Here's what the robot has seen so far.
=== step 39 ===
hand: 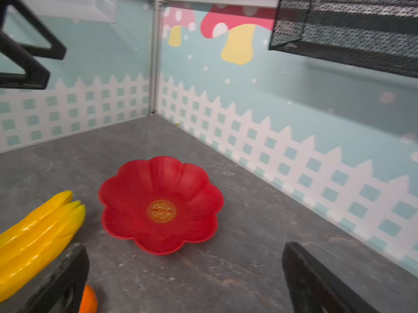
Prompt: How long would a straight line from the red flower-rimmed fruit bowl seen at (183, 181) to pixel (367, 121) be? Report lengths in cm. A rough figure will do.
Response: 42 cm

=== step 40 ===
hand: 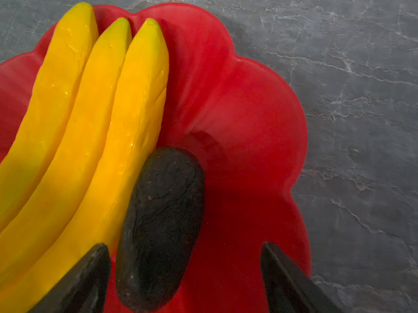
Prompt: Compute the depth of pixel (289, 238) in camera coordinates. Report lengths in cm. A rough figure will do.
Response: 12 cm

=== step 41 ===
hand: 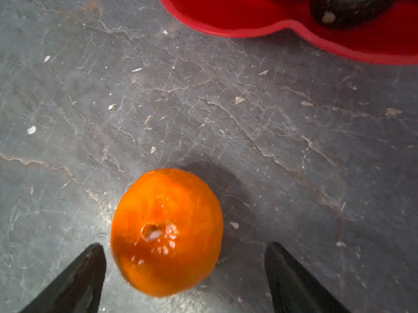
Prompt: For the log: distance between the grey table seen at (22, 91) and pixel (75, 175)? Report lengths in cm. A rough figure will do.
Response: 9 cm

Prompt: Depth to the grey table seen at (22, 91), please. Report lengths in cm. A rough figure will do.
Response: 16 cm

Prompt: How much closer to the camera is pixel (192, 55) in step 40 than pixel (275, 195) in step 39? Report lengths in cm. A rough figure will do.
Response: 43 cm

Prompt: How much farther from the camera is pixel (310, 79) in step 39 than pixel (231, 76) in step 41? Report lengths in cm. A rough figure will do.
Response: 37 cm

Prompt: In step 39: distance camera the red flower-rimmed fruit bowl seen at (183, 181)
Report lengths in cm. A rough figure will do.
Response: 51 cm

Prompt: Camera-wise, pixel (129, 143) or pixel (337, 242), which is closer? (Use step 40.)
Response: Pixel (129, 143)

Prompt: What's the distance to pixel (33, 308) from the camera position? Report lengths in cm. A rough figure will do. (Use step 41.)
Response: 6 cm

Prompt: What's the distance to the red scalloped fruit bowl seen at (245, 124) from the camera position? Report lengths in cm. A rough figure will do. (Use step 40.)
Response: 15 cm

